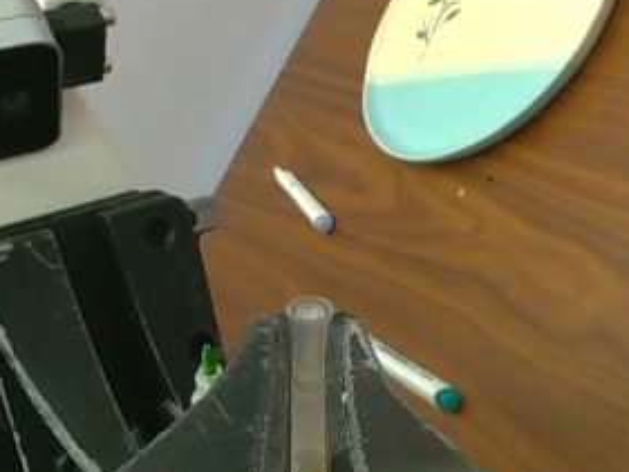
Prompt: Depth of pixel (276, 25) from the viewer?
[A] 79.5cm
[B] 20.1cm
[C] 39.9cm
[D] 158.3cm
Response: A

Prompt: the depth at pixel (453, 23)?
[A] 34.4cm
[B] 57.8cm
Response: B

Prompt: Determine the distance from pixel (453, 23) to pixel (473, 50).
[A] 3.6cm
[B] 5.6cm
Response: A

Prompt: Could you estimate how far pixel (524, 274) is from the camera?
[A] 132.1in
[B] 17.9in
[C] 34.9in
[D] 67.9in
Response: B

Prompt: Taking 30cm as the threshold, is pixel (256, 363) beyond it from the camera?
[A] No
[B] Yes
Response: A

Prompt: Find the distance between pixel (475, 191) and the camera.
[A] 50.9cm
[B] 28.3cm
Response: A

